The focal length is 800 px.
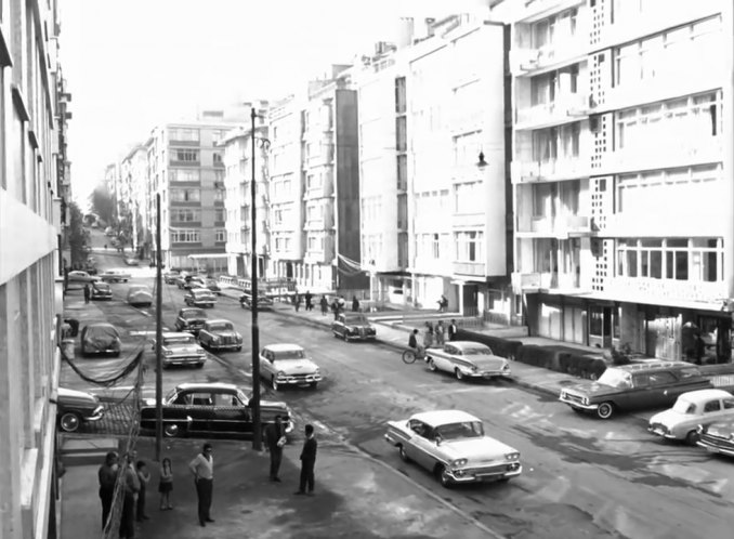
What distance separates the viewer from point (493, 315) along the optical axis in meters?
47.5

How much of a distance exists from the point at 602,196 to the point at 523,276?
22.5ft

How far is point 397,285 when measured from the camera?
6203cm

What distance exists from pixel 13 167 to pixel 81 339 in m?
32.5

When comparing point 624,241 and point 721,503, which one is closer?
point 721,503

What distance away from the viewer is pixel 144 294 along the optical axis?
62219mm

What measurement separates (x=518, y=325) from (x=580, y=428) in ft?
75.0

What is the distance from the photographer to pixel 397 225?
60.8 metres

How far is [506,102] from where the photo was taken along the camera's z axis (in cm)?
4469

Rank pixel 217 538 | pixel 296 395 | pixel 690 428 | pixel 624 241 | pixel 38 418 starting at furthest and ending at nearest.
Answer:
1. pixel 624 241
2. pixel 296 395
3. pixel 690 428
4. pixel 217 538
5. pixel 38 418

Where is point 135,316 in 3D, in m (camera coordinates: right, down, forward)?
(-15.93, 3.24, 55.25)

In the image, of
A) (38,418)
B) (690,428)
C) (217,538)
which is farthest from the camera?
(690,428)

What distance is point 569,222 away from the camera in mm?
39094

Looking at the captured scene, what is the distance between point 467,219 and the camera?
156ft

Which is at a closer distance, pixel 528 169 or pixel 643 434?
pixel 643 434

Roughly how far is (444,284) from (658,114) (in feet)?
75.8

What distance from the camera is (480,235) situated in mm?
46562

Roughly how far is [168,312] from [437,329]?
2667 cm

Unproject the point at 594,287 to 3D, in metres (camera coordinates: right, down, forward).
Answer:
(10.76, 0.84, 37.84)

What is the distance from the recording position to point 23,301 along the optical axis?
7348 mm

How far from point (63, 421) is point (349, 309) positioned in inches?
1578

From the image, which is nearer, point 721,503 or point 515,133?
point 721,503

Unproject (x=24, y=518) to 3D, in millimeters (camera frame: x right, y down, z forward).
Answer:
(-2622, 1910, 6137)
